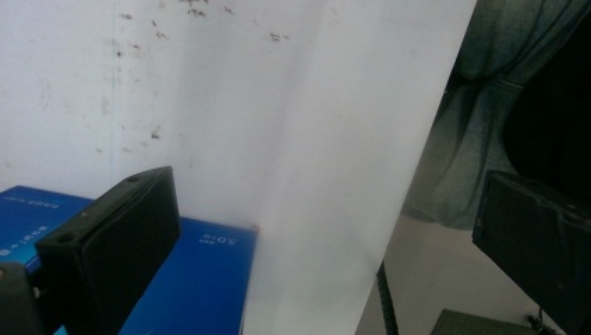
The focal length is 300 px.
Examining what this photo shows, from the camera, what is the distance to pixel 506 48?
0.37 m

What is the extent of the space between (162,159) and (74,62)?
0.11 m

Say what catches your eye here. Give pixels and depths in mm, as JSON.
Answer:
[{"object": "blue box", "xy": [202, 278], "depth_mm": 237}]

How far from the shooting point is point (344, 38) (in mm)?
259

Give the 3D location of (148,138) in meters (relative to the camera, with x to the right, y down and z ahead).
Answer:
(-0.138, -0.027, 0.285)

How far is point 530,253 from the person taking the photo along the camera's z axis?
2.83 inches

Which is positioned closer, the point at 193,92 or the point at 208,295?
the point at 208,295

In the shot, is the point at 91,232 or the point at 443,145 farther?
the point at 443,145

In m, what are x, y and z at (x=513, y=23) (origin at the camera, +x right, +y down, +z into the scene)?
(0.256, -0.168, 0.350)

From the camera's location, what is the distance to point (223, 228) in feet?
1.01

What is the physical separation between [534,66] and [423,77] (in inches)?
7.84

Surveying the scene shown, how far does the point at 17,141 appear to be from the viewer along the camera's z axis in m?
0.28

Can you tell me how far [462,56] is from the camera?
0.40m

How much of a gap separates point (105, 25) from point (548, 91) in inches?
17.73

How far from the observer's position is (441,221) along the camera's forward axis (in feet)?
1.53

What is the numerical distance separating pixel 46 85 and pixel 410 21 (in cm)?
32.5

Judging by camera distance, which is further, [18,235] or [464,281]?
[464,281]

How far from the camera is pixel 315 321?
1.172 ft
